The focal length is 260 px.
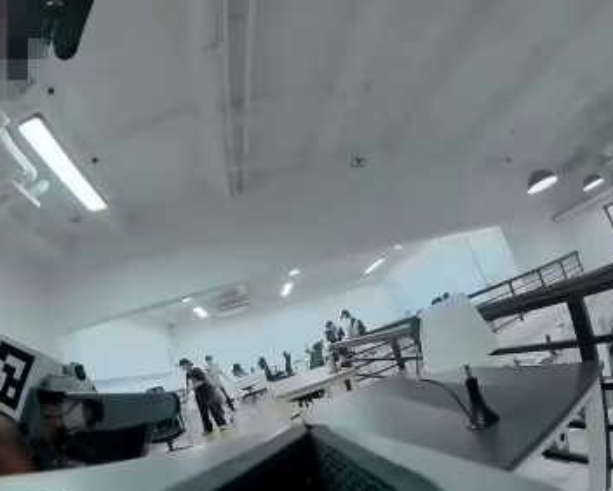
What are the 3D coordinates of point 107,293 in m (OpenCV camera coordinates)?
(-2.626, 0.517, 2.980)

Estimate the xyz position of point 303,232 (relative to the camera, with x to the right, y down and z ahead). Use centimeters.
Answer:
(-3.7, -18.4, 369.6)

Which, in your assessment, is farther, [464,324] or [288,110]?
[288,110]

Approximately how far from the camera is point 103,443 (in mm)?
151

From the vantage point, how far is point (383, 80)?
9.317ft

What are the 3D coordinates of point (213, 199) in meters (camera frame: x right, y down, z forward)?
(-1.276, -0.659, 3.608)

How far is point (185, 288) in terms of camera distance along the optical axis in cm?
318.8

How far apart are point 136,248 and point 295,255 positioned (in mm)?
2132

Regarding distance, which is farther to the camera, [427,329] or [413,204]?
[413,204]

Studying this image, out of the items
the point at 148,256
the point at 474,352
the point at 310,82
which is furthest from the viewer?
the point at 148,256

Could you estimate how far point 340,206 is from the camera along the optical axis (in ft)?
12.81

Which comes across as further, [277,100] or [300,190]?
[300,190]

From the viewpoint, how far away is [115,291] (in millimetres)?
3009

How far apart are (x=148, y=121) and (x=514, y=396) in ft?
10.56

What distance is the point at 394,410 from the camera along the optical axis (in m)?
0.87

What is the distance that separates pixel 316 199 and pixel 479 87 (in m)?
2.75

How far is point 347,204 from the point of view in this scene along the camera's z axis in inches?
154.91

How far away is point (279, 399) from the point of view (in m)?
2.07

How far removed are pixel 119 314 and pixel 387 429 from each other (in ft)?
11.47

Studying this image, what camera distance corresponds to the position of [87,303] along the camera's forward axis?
2.88 metres

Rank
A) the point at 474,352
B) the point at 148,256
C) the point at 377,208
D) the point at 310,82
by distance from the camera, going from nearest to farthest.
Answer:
the point at 474,352 → the point at 310,82 → the point at 148,256 → the point at 377,208

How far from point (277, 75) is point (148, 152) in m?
1.53

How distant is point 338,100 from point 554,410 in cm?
330.3
